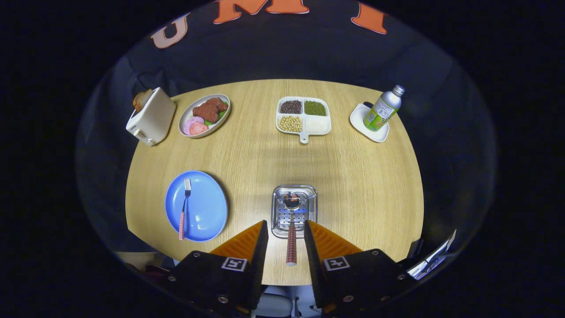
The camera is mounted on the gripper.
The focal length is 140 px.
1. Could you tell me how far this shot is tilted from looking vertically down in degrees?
22
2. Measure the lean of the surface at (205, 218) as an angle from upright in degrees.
89
